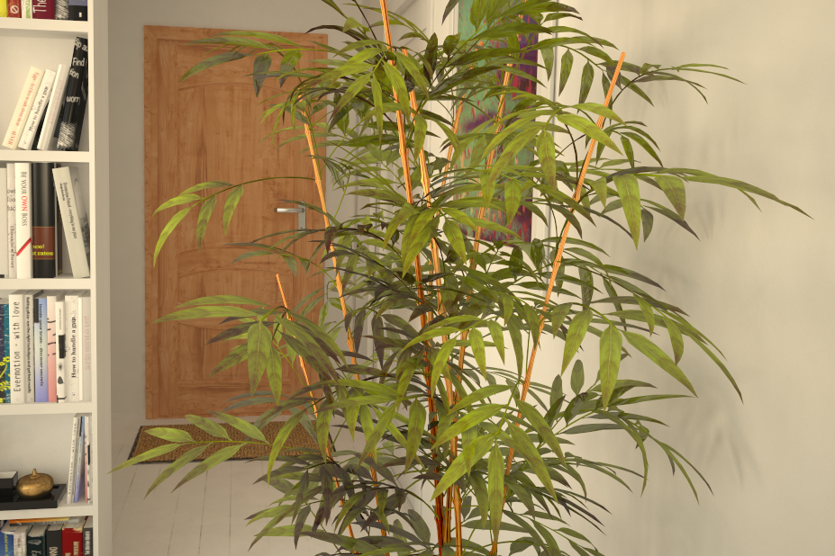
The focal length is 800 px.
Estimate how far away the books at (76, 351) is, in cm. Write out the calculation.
Endpoints: (77, 291), (77, 401)
Physical size ≈ 32.5 cm
Size in the image = 401 - 291 = 110 px
Depth = focal length × physical size / size in the image = 800 × 32.5 / 110 = 236.4 cm
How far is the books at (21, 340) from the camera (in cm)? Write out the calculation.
Endpoints: (19, 290), (19, 403)
Physical size ≈ 33.4 cm
Size in the image = 403 - 290 = 113 px
Depth = focal length × physical size / size in the image = 800 × 33.4 / 113 = 236.5 cm
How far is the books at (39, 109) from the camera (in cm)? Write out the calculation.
Endpoints: (52, 70), (23, 149)
Physical size ≈ 24.0 cm
Size in the image = √((52 - 23)² + (149 - 70)²) = 84 px
Depth = focal length × physical size / size in the image = 800 × 24.0 / 84 = 228.6 cm
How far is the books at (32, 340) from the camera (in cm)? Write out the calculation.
Endpoints: (33, 290), (26, 402)
Physical size ≈ 33.5 cm
Size in the image = √((33 - 26)² + (402 - 290)²) = 112 px
Depth = focal length × physical size / size in the image = 800 × 33.5 / 112 = 239.3 cm
